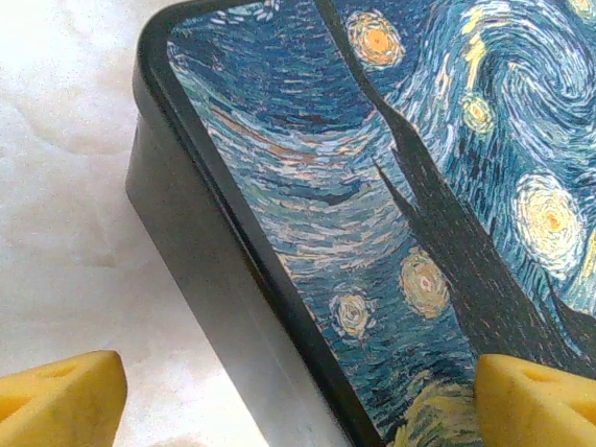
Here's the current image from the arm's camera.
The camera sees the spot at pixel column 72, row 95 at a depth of 6 inches.
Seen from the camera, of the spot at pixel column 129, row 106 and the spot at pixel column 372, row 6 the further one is the spot at pixel column 129, row 106.
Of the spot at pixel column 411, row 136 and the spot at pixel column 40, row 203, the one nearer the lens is the spot at pixel column 411, row 136.
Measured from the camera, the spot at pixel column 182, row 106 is 3 inches away.
